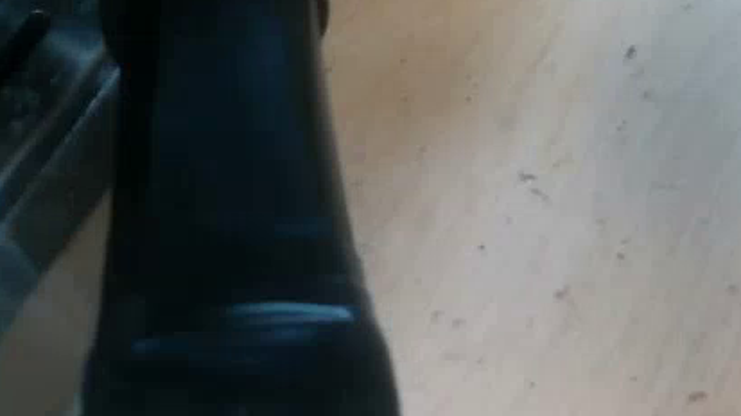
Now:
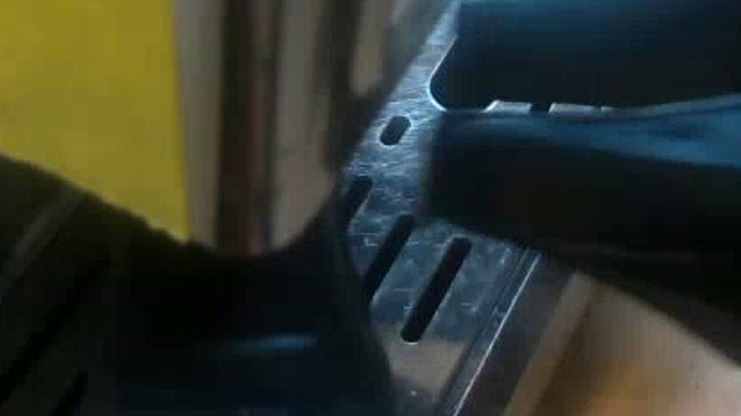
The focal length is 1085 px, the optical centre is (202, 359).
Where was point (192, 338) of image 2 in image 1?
moved
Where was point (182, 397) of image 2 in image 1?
moved
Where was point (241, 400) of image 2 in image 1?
moved
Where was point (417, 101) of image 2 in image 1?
out of view
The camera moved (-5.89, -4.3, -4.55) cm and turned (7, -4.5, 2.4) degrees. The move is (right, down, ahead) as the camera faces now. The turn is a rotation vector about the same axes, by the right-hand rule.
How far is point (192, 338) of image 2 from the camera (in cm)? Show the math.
Match in image 1: it moved, so can't triangulate
Estimated depth ≈ 8.8 cm
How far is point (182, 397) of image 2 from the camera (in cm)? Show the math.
Match in image 1: it moved, so can't triangulate
Estimated depth ≈ 8.4 cm
